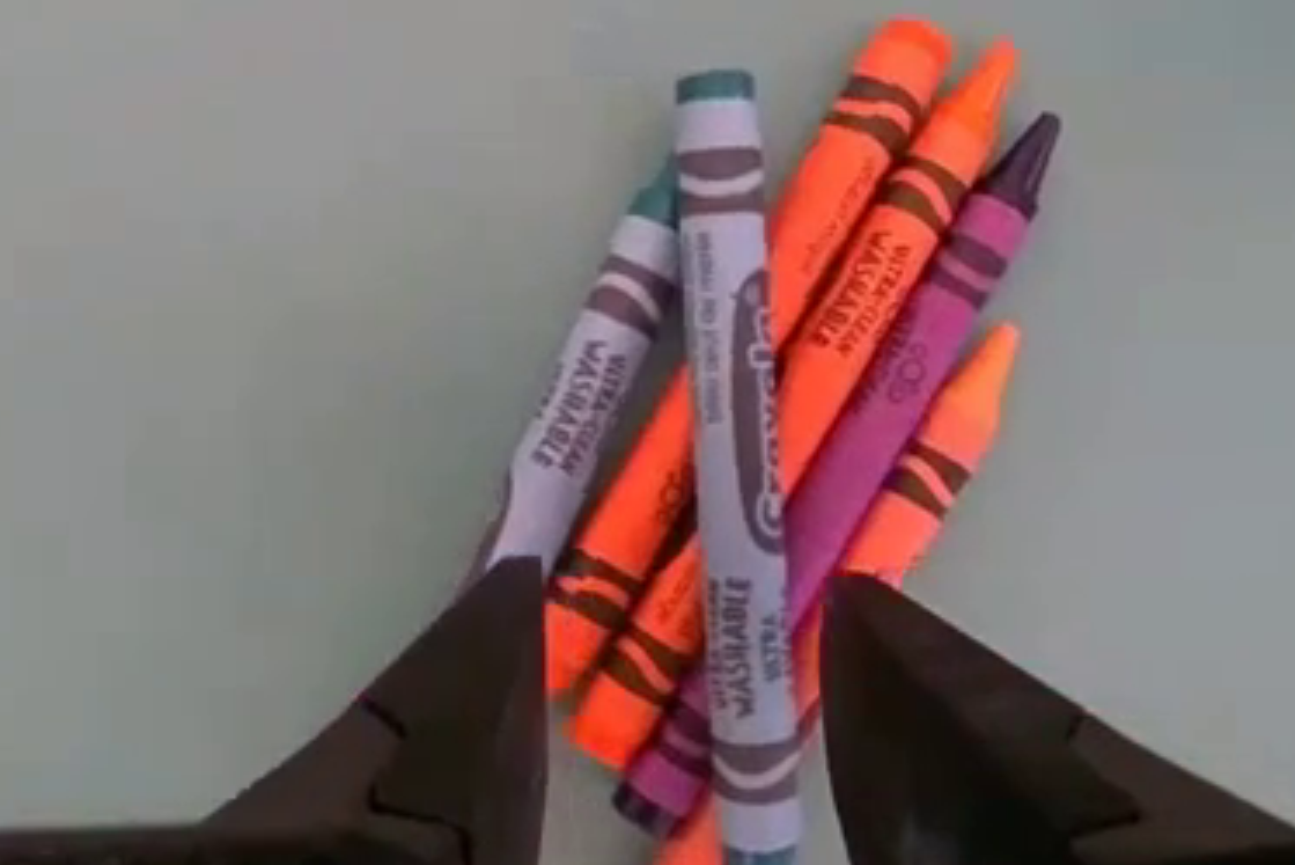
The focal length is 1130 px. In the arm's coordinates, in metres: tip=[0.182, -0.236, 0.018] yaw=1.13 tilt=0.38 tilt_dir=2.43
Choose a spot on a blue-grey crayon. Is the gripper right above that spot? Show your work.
Blue-grey crayon: at (730, 456)
Spot straight below the gripper: (658, 598)
Offset right in the picture ≈ 0.007 m
Offset up in the picture ≈ 0.015 m
Picture right, in the arm's axes = (cos(yaw), sin(yaw)) = (cos(1.13), sin(1.13)) = (0.427, 0.904)
Picture up, in the arm's axes = (-sin(yaw), cos(yaw)) = (-0.904, 0.427)
Move = offset right * picture right + offset up * picture up = 0.007 * (0.427, 0.904) + 0.015 * (-0.904, 0.427) = (-0.011, 0.013) m
New position = tip + move = (0.182, -0.236) + (-0.011, 0.013) = (0.171, -0.223) m
Distance to move = sqrt((-0.011)^2 + 0.013^2) = 0.017 m
Lined up (within 0.02 m)? 0.017 < 0.02, so yes
